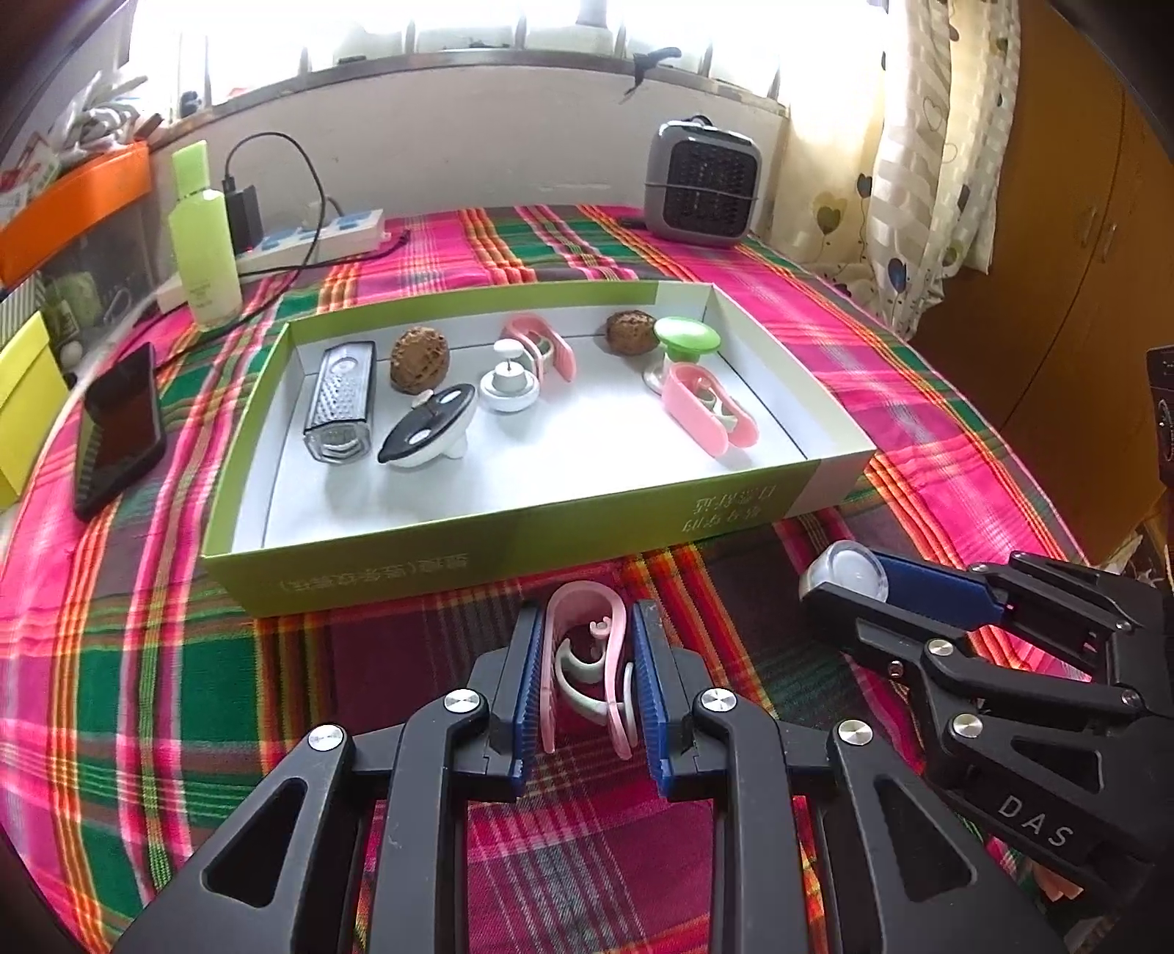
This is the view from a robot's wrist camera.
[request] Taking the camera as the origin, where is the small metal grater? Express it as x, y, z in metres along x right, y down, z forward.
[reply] -0.096, -0.025, 0.154
